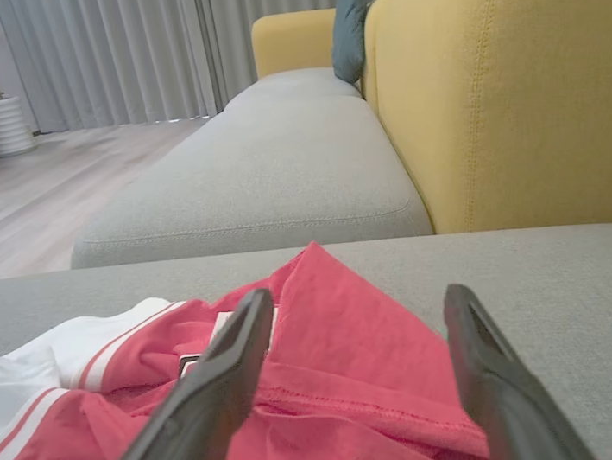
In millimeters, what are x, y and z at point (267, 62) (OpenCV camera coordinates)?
(-236, -1045, 2807)

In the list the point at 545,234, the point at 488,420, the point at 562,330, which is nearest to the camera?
the point at 488,420

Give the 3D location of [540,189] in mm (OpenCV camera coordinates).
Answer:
(297, -52, 516)

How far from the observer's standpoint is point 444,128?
0.57 meters

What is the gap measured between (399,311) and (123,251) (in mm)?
512

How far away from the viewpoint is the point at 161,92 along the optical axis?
373.9 cm

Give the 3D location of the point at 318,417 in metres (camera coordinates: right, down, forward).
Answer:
(0.005, 0.080, 0.177)

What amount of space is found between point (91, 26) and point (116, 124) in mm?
743

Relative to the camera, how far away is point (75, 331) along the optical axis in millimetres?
312

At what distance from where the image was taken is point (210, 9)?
11.455 ft

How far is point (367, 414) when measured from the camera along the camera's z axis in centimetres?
18.6

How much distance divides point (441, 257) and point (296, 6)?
3529mm

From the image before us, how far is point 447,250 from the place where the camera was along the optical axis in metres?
0.40

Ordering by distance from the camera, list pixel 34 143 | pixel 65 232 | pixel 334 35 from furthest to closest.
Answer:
pixel 34 143, pixel 334 35, pixel 65 232

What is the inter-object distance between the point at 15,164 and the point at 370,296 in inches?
129.42

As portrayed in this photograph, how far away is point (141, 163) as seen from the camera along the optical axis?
8.150 ft

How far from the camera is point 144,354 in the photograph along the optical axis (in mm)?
259

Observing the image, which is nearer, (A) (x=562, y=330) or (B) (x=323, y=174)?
(A) (x=562, y=330)

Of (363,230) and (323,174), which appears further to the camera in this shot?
(323,174)

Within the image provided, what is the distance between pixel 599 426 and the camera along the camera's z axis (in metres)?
0.20

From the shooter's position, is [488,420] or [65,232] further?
[65,232]

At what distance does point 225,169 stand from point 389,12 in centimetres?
69.2

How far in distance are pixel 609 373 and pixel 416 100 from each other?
0.61 m
